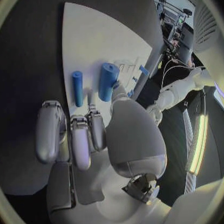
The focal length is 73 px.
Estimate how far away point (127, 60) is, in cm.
17.5
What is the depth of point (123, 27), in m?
0.10
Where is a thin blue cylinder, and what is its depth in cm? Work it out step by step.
Position in the image: (77, 88)
Edge pixels: (76, 71), (78, 106)
Apparent span = √((78 − 76)² + (106 − 71)²) = 35 px
Actual span ≈ 4.7 cm
Distance = focal length × actual span ÷ apparent span = 73 × 4.7 ÷ 35 = 9.8 cm
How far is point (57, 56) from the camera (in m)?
0.07
